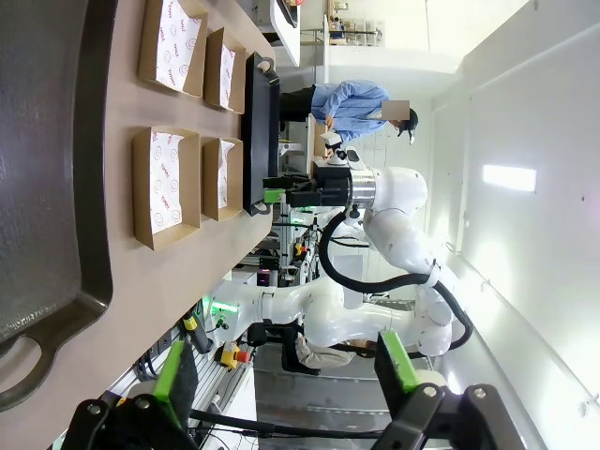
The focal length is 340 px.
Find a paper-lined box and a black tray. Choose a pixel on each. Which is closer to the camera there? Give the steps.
Paper-lined box: at (165, 168), depth ~ 43.3 cm
Black tray: at (261, 116), depth ~ 81.9 cm
Compare the depths: 43.3 < 81.9
Answer: paper-lined box
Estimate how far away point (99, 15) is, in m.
0.24
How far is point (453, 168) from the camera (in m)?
4.22
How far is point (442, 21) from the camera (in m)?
3.33
